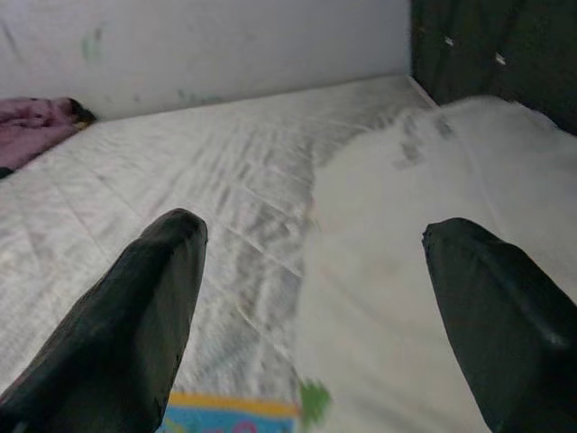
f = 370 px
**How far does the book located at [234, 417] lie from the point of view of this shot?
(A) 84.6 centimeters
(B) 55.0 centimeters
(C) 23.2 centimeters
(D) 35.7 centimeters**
D

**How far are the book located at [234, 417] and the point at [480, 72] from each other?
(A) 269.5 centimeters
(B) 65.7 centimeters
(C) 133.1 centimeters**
B

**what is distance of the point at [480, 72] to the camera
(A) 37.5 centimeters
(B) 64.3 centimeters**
B

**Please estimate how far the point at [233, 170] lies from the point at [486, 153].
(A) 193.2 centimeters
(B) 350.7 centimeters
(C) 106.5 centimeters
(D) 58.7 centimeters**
D

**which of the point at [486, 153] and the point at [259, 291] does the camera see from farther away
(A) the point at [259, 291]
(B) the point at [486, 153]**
A

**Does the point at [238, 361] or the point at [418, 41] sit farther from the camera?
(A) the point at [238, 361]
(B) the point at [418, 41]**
B

